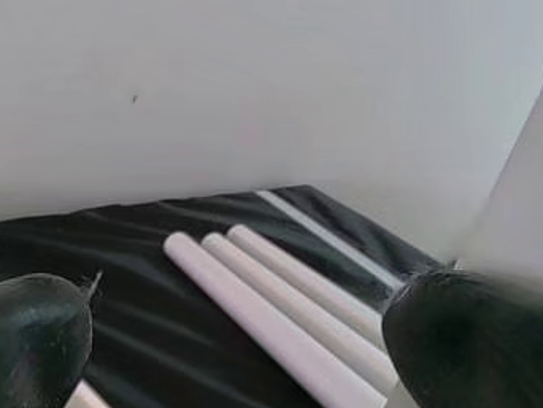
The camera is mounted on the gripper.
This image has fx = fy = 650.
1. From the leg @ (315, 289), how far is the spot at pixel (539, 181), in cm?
approx. 47.2 cm
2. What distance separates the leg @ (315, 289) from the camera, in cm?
approx. 56.4 cm
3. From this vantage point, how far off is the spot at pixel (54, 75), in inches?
approx. 21.8 in
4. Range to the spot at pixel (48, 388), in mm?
approx. 79 mm
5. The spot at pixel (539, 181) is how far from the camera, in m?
approx. 0.098 m
